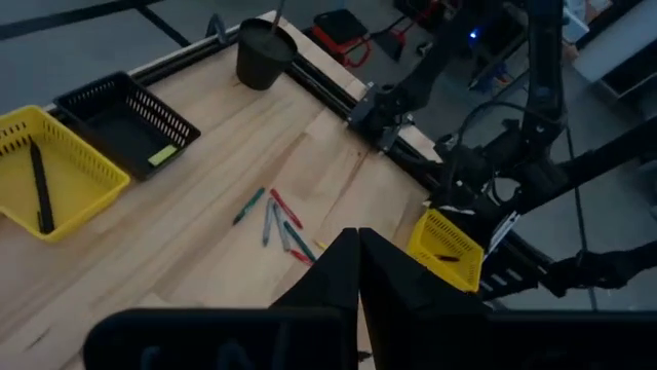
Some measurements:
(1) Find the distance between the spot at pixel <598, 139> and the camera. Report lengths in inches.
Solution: ~169.7 inches.
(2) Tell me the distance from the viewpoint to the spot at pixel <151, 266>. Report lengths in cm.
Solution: ~43.1 centimetres.
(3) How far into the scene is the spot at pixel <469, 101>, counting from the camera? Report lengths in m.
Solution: ~3.272 metres.
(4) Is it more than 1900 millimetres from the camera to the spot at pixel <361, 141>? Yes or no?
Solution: No.
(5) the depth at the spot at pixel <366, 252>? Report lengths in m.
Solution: ~0.086 metres.
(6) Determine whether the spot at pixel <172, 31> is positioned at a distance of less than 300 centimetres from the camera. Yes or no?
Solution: Yes.
